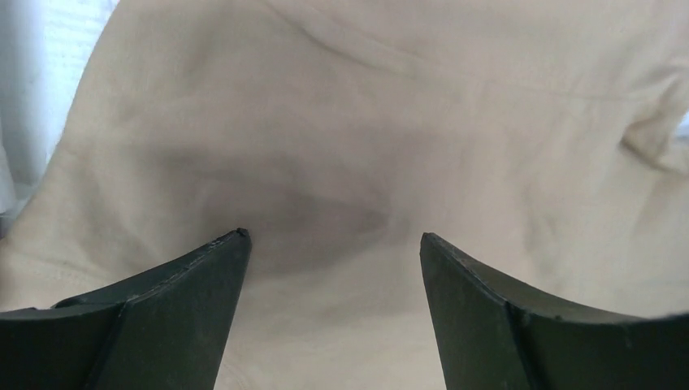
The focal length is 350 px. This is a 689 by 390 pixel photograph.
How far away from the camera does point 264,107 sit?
0.138 metres

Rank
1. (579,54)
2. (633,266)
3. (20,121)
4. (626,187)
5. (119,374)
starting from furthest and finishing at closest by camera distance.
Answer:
(633,266) → (626,187) → (579,54) → (20,121) → (119,374)

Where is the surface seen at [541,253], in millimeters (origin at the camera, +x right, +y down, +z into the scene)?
(113, 31, 197)

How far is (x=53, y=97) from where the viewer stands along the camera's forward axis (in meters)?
0.120

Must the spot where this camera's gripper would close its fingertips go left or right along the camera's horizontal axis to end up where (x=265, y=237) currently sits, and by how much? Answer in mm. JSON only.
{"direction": "left", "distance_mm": 29}

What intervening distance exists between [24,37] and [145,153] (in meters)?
0.049

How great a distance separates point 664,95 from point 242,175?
0.216 metres

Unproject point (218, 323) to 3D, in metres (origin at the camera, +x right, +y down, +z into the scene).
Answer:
(-0.042, 0.043, 0.120)

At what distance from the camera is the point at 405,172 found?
16.1 cm

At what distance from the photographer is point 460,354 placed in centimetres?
9.5

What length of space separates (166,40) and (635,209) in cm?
25.5

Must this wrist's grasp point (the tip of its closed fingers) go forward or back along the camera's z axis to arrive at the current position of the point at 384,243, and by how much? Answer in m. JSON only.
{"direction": "forward", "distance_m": 0.021}

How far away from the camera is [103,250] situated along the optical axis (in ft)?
0.466

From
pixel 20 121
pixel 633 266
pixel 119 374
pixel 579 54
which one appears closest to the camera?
pixel 119 374

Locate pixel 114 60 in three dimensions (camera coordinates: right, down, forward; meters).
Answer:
(-0.080, -0.049, 0.122)

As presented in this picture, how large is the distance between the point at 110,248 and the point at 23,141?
4.8 centimetres

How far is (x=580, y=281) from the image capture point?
21.3 cm

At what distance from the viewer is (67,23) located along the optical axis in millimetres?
115

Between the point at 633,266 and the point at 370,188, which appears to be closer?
the point at 370,188

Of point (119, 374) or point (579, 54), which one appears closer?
point (119, 374)

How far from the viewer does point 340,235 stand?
16.4 centimetres

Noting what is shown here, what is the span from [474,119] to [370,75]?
0.054 m

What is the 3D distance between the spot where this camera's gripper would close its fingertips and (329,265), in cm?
2.4

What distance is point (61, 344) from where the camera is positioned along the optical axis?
5.4 centimetres

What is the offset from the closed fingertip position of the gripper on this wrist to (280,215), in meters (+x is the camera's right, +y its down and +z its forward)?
(-0.022, -0.010, 0.005)

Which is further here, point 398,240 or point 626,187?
point 626,187

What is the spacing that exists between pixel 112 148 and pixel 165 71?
1.38 inches
